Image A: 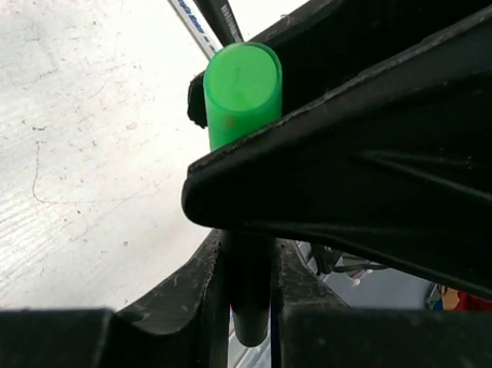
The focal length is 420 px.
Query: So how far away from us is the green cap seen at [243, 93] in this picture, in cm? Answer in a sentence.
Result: The estimated depth of the green cap seen at [243, 93] from the camera is 8.4 cm.
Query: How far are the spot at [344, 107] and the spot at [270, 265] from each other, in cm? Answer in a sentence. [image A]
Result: The spot at [344, 107] and the spot at [270, 265] sit about 5.1 cm from each other.
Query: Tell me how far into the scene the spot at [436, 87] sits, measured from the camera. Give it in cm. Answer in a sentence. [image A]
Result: The picture puts the spot at [436, 87] at a depth of 6.2 cm.
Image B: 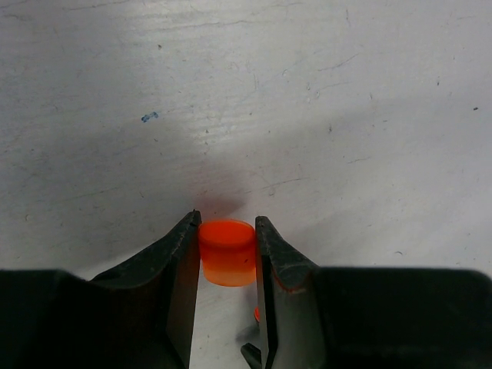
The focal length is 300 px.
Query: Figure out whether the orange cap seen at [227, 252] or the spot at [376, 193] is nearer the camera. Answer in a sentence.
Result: Measured from the camera, the closer of the spot at [376, 193] and the orange cap seen at [227, 252] is the orange cap seen at [227, 252].
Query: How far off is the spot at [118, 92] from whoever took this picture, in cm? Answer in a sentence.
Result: Relative to the camera, the spot at [118, 92] sits at a depth of 11.6 cm.
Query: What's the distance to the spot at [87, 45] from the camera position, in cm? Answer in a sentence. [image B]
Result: The spot at [87, 45] is at a depth of 10.5 cm.
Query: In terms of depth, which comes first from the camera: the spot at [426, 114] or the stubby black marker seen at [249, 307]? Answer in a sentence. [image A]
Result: Measured from the camera, the closer of the spot at [426, 114] and the stubby black marker seen at [249, 307] is the spot at [426, 114].
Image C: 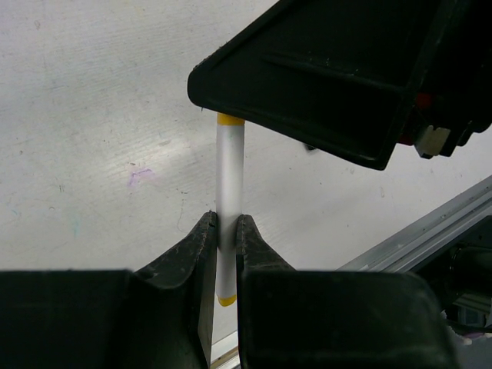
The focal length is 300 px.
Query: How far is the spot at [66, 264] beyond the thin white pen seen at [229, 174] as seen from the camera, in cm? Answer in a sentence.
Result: Seen from the camera, the spot at [66, 264] lies further off than the thin white pen seen at [229, 174] by about 14.0 cm.
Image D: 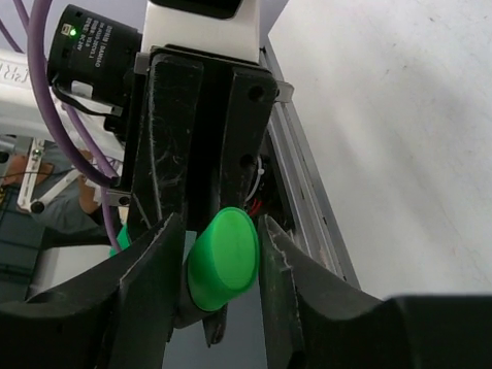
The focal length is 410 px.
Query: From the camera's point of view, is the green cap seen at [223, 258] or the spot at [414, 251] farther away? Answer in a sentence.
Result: For the spot at [414, 251] versus the green cap seen at [223, 258], the deeper object is the spot at [414, 251].
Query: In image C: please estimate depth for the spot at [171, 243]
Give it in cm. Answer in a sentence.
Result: Relative to the camera, the spot at [171, 243] sits at a depth of 30.3 cm.
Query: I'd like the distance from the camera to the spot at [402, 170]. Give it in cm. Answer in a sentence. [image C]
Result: Relative to the camera, the spot at [402, 170] sits at a depth of 40.0 cm.
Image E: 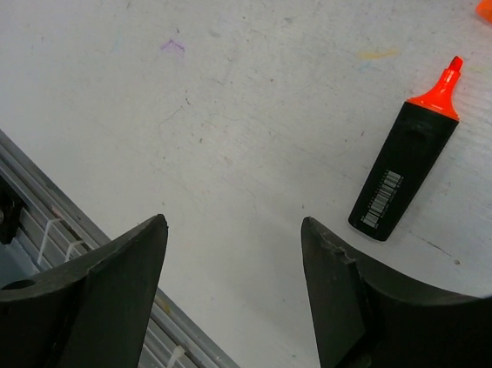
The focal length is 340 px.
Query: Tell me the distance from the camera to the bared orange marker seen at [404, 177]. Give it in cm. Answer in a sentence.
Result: From where the picture was taken, the bared orange marker seen at [404, 177] is about 17.6 cm away.
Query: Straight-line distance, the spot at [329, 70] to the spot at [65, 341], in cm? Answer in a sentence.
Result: The estimated distance from the spot at [65, 341] to the spot at [329, 70] is 19.3 cm.
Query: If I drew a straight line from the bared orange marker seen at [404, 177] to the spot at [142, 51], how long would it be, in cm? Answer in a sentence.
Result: As the crow flies, the bared orange marker seen at [404, 177] to the spot at [142, 51] is 23.5 cm.
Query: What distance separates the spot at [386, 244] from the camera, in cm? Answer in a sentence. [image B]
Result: From the lens, the spot at [386, 244] is about 23.8 cm away.
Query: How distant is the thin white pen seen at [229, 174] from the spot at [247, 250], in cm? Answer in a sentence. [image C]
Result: Measured point to point, the spot at [247, 250] and the thin white pen seen at [229, 174] are 4.5 cm apart.
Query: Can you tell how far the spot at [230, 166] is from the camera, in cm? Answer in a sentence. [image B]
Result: From the lens, the spot at [230, 166] is about 15.0 cm away.
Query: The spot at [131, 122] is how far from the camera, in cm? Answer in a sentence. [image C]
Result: Looking through the camera, the spot at [131, 122] is about 29.6 cm away.
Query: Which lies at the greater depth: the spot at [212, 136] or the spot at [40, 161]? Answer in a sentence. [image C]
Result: Depth comparison of the spot at [212, 136] and the spot at [40, 161]: the farther is the spot at [212, 136].
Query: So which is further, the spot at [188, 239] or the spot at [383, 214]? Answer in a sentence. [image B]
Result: Between the spot at [188, 239] and the spot at [383, 214], the object deeper in the scene is the spot at [383, 214].
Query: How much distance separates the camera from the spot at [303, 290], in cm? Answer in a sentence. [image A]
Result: The spot at [303, 290] appears at a camera distance of 9.0 cm.
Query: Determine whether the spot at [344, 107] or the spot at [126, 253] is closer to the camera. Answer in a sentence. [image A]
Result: For the spot at [344, 107] versus the spot at [126, 253], closer to the camera is the spot at [344, 107].
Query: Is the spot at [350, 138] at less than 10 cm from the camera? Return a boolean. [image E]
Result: False
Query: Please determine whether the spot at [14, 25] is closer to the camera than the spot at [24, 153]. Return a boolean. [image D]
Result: True
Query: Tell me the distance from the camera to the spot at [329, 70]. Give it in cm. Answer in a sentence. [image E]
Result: In camera coordinates, the spot at [329, 70] has a depth of 20.8 cm.
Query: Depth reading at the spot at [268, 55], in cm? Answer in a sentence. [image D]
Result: The camera is separated from the spot at [268, 55] by 66.3 cm.
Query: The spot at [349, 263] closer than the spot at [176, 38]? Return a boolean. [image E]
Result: True
